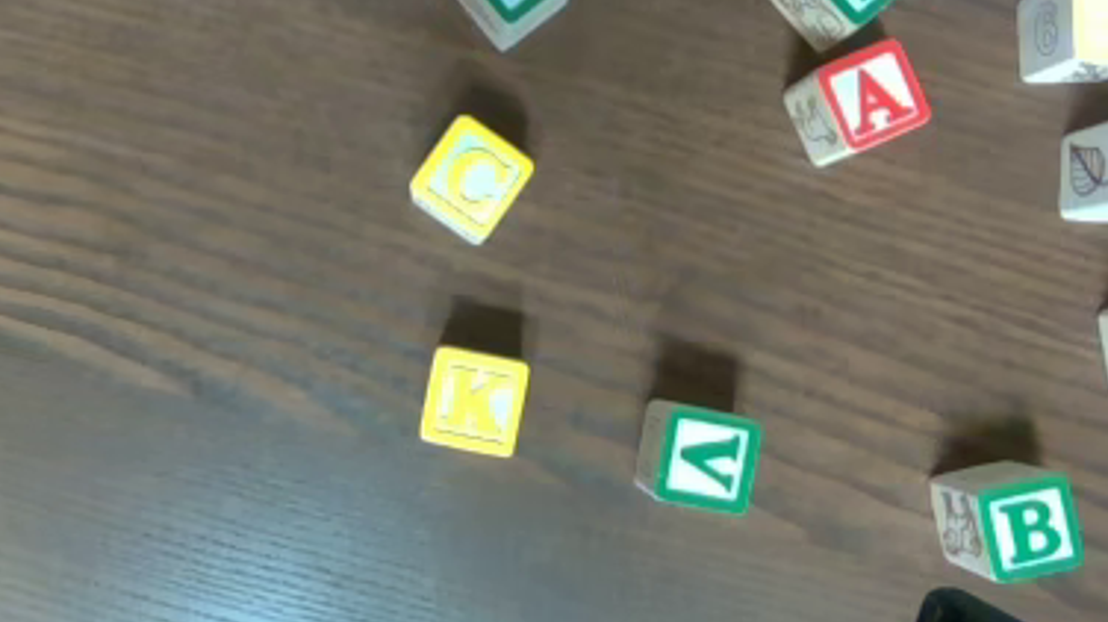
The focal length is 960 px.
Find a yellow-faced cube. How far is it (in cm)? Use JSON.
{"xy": [478, 381], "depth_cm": 30.2}
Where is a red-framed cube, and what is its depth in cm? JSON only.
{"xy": [858, 101], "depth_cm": 30.6}
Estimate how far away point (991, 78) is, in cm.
33.6
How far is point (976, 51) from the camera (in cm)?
33.6
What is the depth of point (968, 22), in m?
0.336
